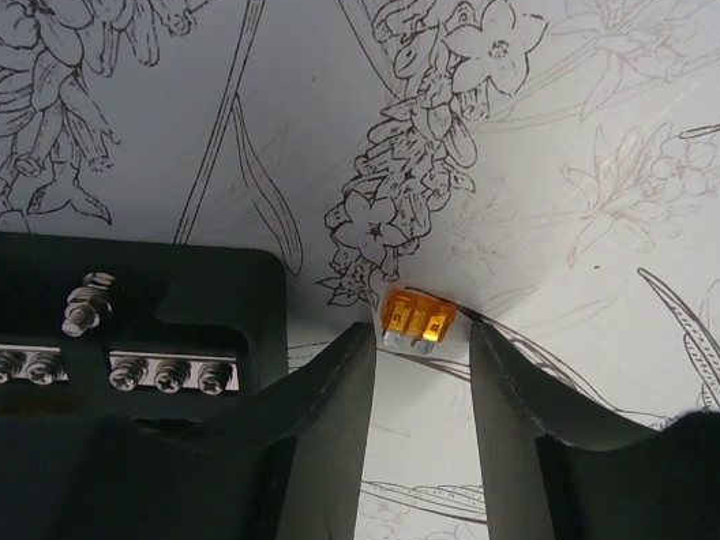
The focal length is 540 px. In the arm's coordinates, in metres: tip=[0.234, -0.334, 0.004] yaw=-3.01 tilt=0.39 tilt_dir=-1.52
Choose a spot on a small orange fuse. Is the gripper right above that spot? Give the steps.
Small orange fuse: pixel (416, 319)
Where the gripper would land: (399, 330)
Offset right in the image ≈ 0.005 m
Offset up in the image ≈ 0.004 m
Image right, in the arm's axes = (cos(yaw), sin(yaw)) = (cos(-3.01), sin(-3.01)) = (-0.991, -0.131)
Image up, in the arm's axes = (-sin(yaw), cos(yaw)) = (0.131, -0.991)
Move = offset right × image right + offset up × image up = 0.005 × (-0.991, -0.131) + 0.004 × (0.131, -0.991) = (-0.004, -0.005) m
Target = tip + move = (0.234, -0.334) + (-0.004, -0.005) = (0.230, -0.339) m
Distance to move = √((-0.004)² + (-0.005)²) = 0.006 m
Lined up (within 0.02 m)? 0.006 < 0.02, so yes
